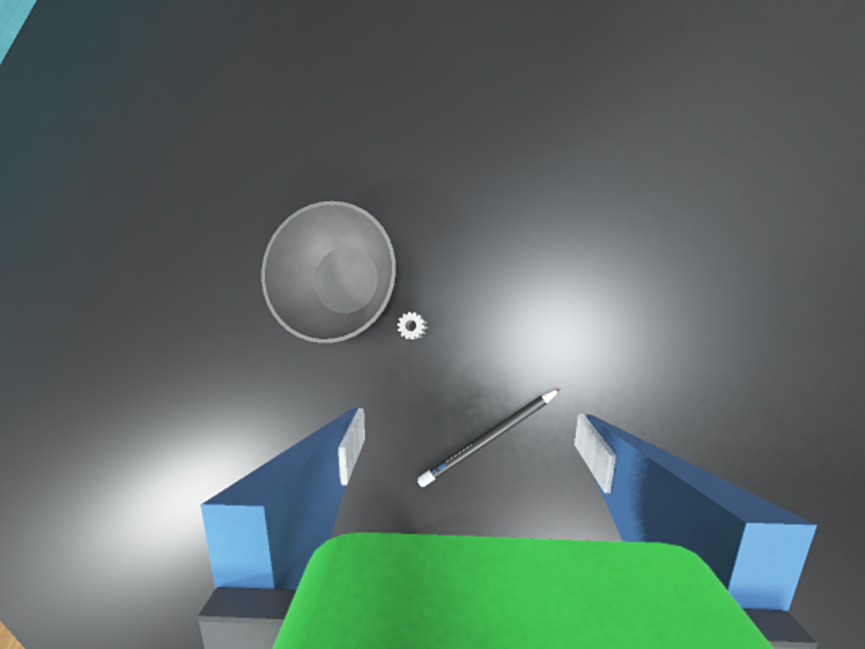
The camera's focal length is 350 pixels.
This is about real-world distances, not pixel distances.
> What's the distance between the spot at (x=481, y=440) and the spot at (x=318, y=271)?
211 millimetres
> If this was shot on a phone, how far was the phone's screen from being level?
10°
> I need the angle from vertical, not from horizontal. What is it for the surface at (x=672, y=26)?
90°
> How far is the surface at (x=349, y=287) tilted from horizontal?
0°
